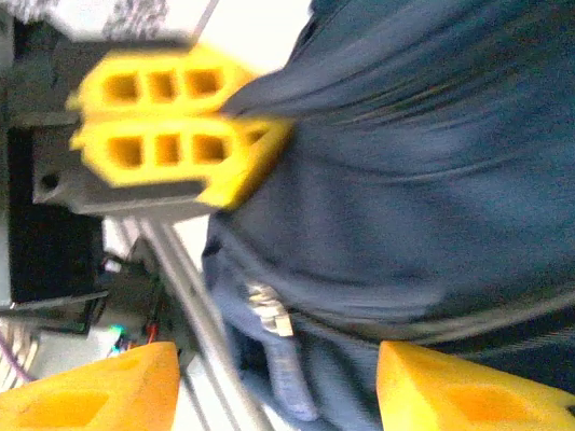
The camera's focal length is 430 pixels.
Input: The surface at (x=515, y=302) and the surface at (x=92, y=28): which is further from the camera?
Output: I'd go with the surface at (x=92, y=28).
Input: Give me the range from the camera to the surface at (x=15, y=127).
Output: Close to 4.7 inches.
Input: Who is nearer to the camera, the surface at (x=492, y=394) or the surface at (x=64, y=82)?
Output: the surface at (x=492, y=394)
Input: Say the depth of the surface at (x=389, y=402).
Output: Around 3.5 inches.
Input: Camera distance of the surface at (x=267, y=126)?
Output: Roughly 5.1 inches.
